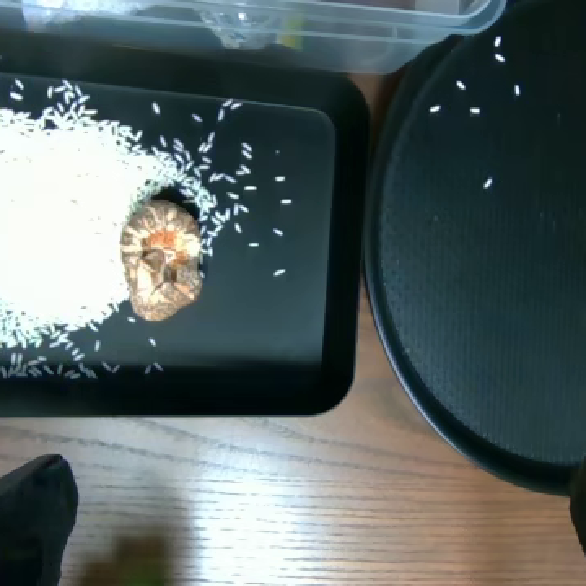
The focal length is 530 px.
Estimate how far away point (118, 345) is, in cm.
30.3
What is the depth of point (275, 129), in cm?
31.1
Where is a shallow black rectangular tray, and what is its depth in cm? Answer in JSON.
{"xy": [253, 350], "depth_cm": 32.2}
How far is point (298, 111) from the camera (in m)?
0.313
